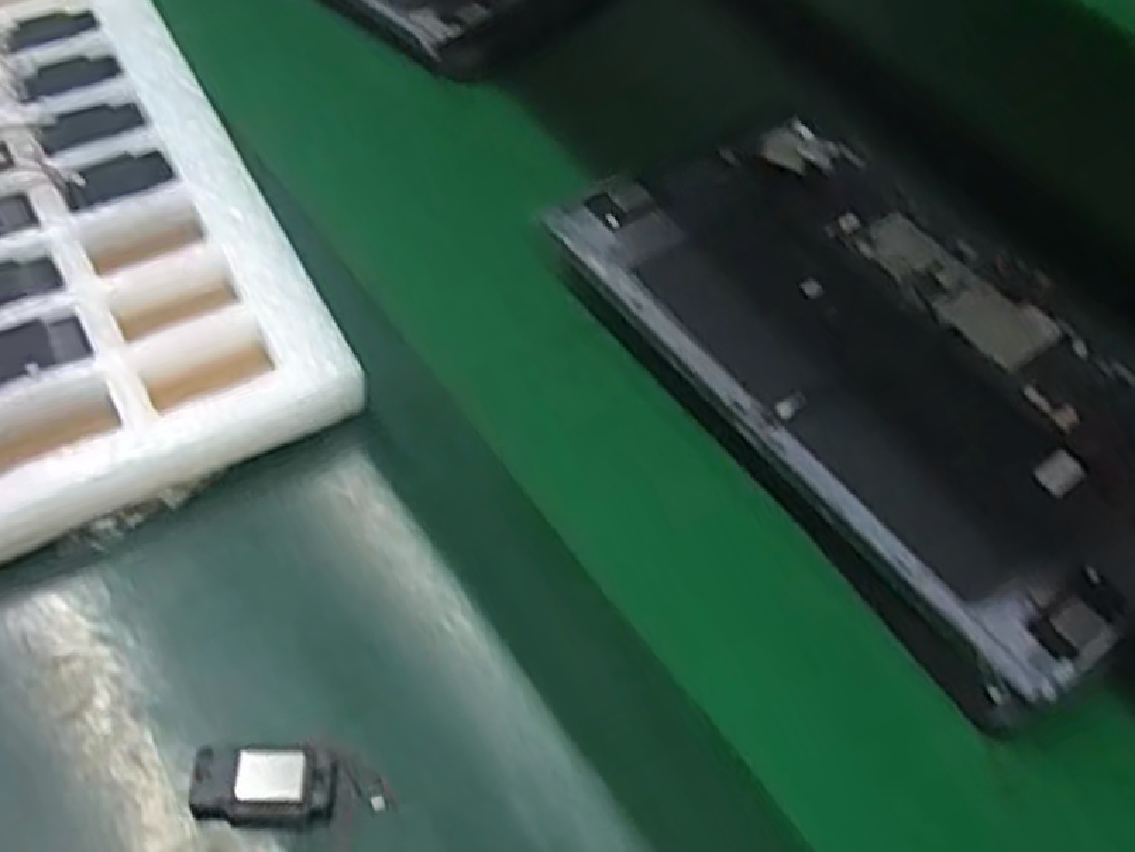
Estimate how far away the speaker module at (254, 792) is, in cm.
31.6
